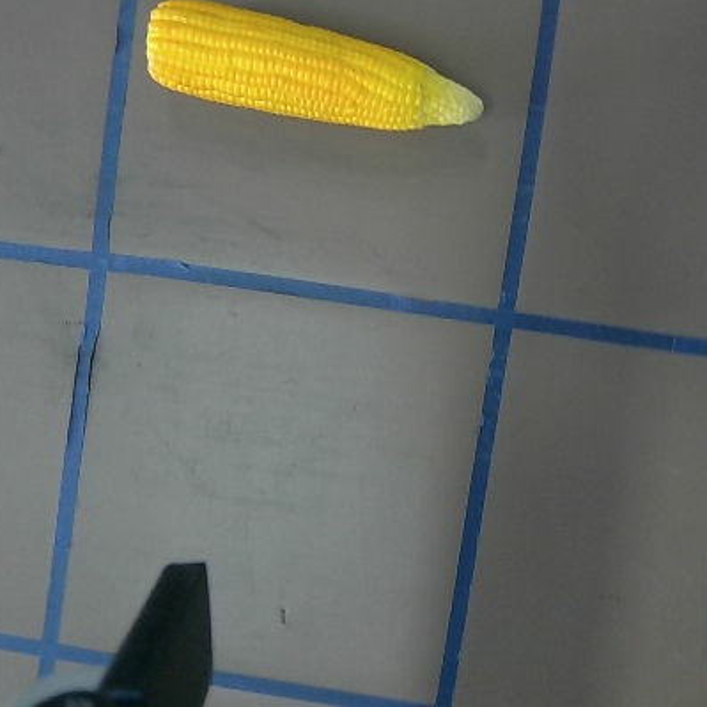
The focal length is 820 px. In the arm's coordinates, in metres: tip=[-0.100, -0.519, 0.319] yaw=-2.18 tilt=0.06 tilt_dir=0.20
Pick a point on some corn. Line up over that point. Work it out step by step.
Corn: pixel (233, 55)
Going straight down, the gripper lands at: (435, 347)
Offset right in the image ≈ -0.106 m
Offset up in the image ≈ 0.161 m
Image right, in the arm's axes = (cos(yaw), sin(yaw)) = (cos(-2.18), sin(-2.18)) = (-0.572, -0.820)
Image up, in the arm's axes = (-sin(yaw), cos(yaw)) = (0.820, -0.572)
Move = offset right · image right + offset up · image up = -0.106 · (-0.572, -0.820) + 0.161 · (0.820, -0.572) = (0.193, -0.005) m
Goal = tip + move = (-0.100, -0.519) + (0.193, -0.005) = (0.093, -0.524) m
Distance to move = √(0.193² + (-0.005)²) = 0.193 m
Lined up before the move (within 0.02 m)? 0.193 ≥ 0.02, so no
